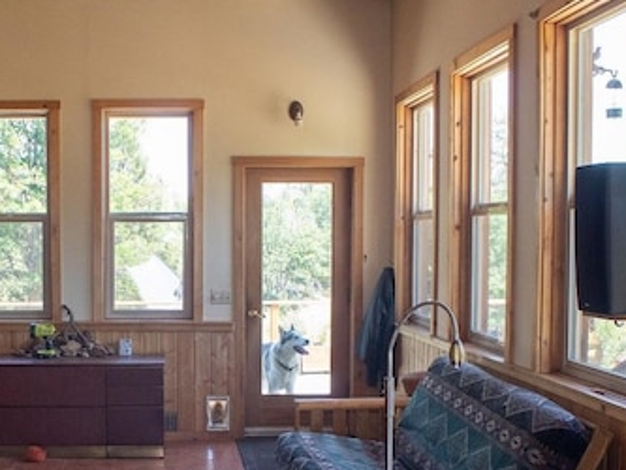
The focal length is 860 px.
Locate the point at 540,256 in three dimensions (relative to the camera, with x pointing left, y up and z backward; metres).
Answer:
(-1.02, -0.10, -4.05)

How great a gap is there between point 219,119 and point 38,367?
88.7 inches

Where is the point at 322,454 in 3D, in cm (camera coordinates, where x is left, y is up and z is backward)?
(-5, -106, -413)

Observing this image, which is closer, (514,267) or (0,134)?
(514,267)

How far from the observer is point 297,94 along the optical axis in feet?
21.5

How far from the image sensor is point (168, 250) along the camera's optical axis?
643 centimetres

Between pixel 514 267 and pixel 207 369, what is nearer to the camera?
pixel 514 267

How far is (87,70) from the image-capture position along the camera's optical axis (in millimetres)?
6281

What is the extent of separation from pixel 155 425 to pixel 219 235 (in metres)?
1.53

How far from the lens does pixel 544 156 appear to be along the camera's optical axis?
160 inches

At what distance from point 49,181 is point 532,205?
11.8 ft

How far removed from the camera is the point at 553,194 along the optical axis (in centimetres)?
403

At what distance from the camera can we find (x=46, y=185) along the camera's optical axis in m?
6.28

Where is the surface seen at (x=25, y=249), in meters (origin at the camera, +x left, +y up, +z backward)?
(2.16, -0.10, -6.27)

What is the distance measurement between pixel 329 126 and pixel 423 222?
106cm

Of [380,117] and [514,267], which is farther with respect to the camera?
[380,117]

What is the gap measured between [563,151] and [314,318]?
3036 mm

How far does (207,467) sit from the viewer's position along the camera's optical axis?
18.3 ft

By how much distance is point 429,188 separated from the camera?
615 centimetres

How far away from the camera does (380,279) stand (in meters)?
6.47

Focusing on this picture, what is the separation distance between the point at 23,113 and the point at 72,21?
0.77 metres
